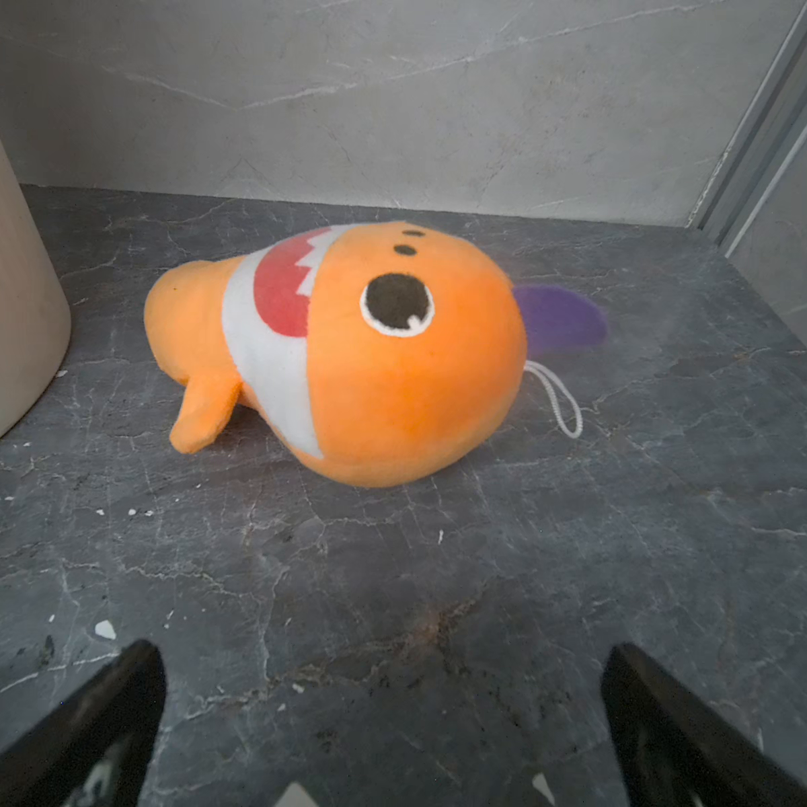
my fingertips and the orange plush fish, less than 45 millimeters apart?
Answer:
no
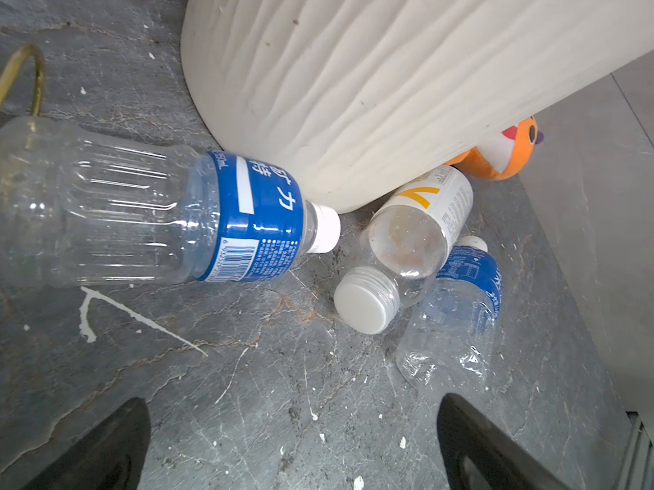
my fingertips and the blue-capped bottle seen at [108, 209], less than 60 millimeters apart?
Answer:
no
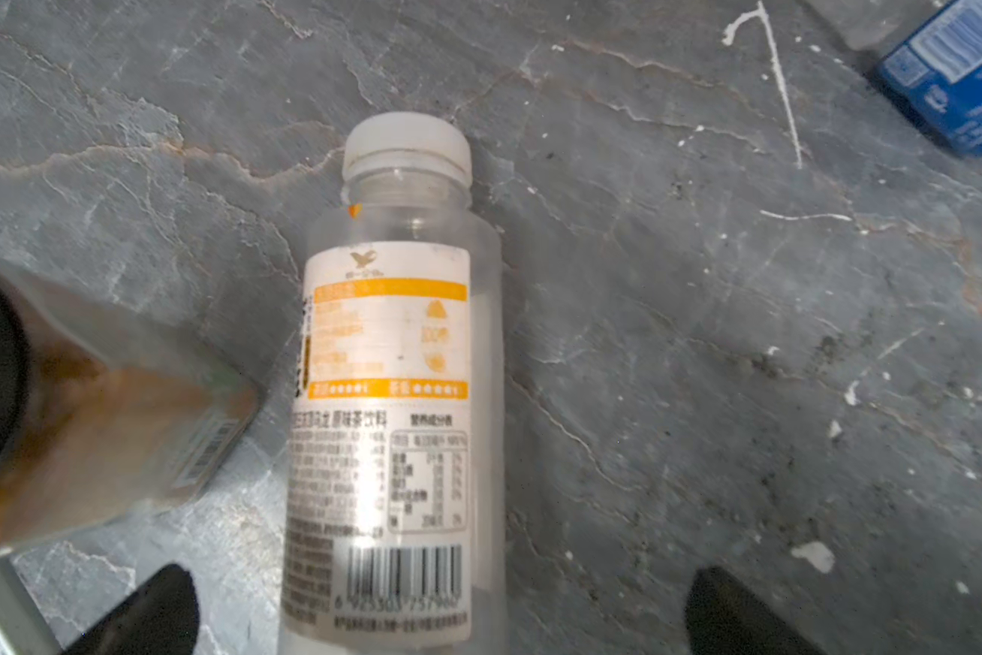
my fingertips and the bottle seen at [394, 576], less than 30 millimeters apart?
Answer:
yes
